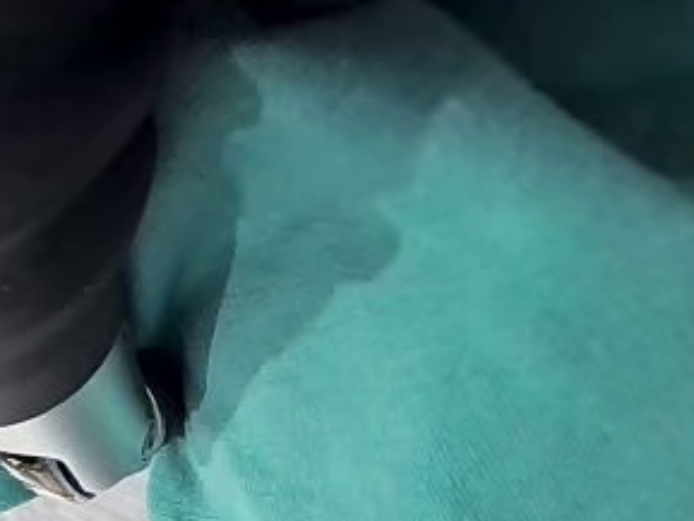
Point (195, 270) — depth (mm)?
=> Close to 89 millimeters.
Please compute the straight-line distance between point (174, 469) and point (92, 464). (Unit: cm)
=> About 2.4 centimeters apart.
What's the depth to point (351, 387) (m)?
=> Close to 0.091 meters.
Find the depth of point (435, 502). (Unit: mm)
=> 92 millimeters.
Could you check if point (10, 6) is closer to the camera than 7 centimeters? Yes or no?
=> Yes
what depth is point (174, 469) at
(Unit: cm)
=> Estimated at 10.8 centimeters.
